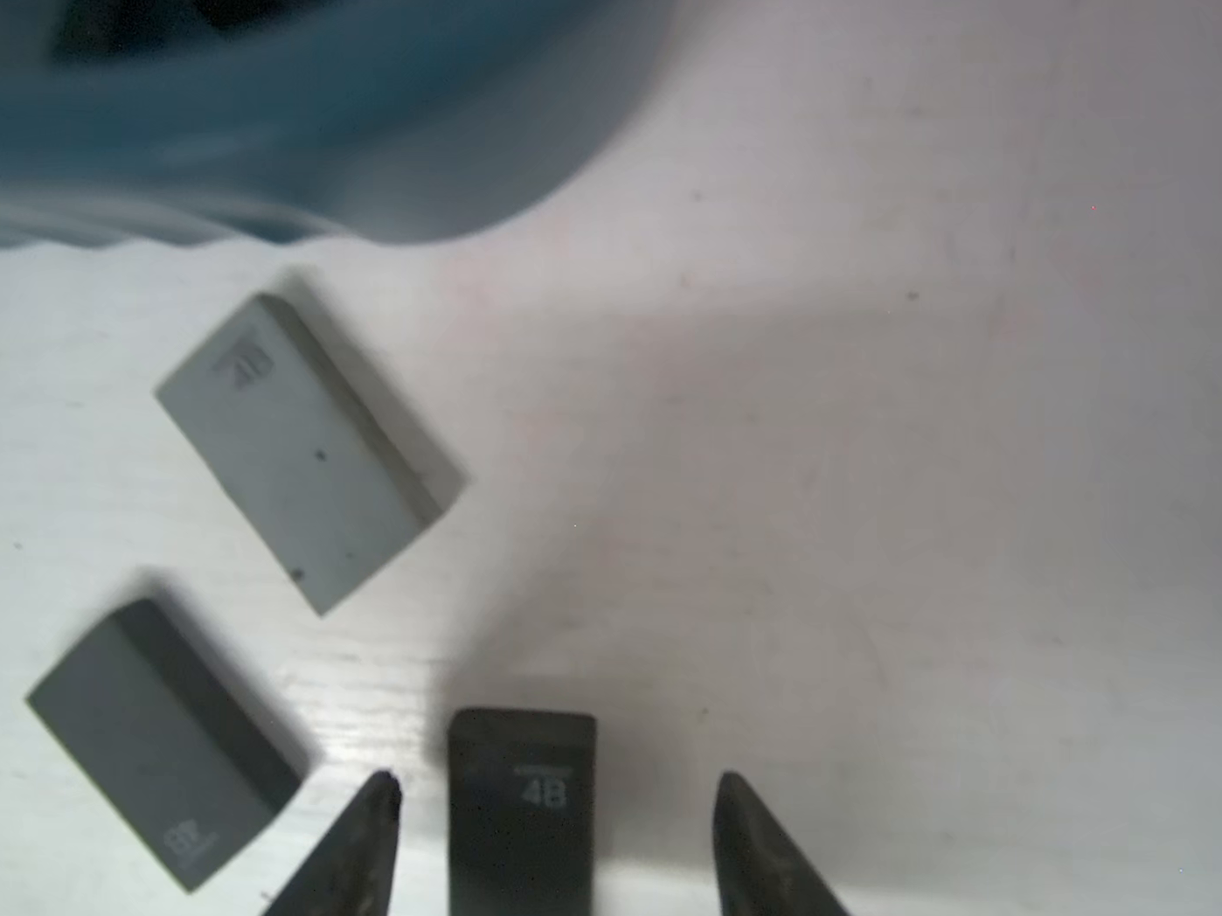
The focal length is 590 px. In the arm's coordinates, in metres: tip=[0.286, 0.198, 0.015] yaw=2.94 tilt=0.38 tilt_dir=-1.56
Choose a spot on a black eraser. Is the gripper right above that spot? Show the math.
Black eraser: pixel (520, 757)
Where the gripper would land: (551, 802)
Gap right in the picture: about -0.006 m
Gap up in the picture: about 0.007 m
Picture right, in the arm's axes = (cos(yaw), sin(yaw)) = (cos(2.94), sin(2.94)) = (-0.980, 0.200)
Picture up, in the arm's axes = (-sin(yaw), cos(yaw)) = (-0.200, -0.980)
Move = gap right * picture right + gap up * picture up = -0.006 * (-0.980, 0.200) + 0.007 * (-0.200, -0.980) = (0.004, -0.008) m
Target = tip + move = (0.286, 0.198) + (0.004, -0.008) = (0.290, 0.190) m
Distance to move = sqrt(0.004^2 + (-0.008)^2) = 0.009 m
Lined up (within 0.02 m)? 0.009 < 0.02, so yes
